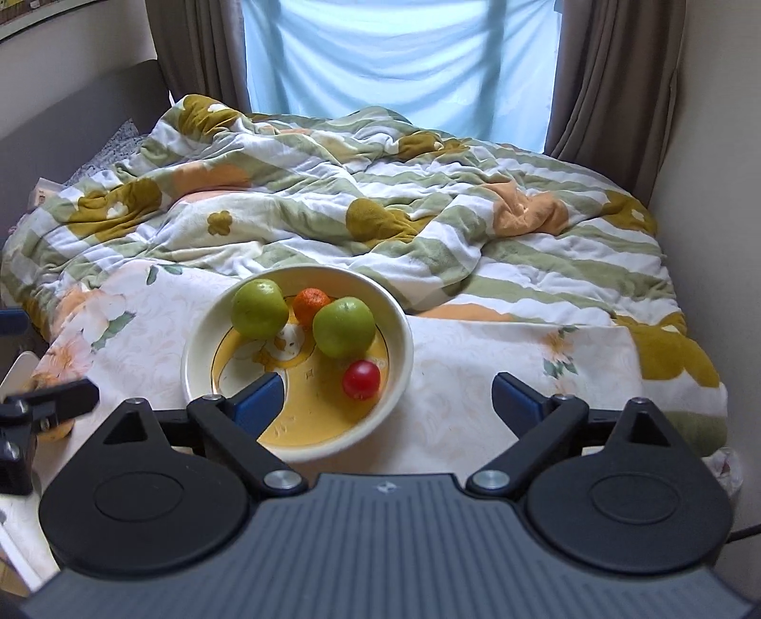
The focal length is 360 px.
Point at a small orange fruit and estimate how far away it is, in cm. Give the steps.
Pixel: (310, 299)
Endpoints: (297, 320), (320, 290)
Apparent size = sqrt((320 - 297)**2 + (320 - 290)**2) = 38 px
Physical size ~ 3.4 cm
Depth = focal length * physical size / apparent size = 360 * 3.4 / 38 = 32.2 cm
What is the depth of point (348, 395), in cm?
27.2
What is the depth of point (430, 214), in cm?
76.6
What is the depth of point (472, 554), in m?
0.04
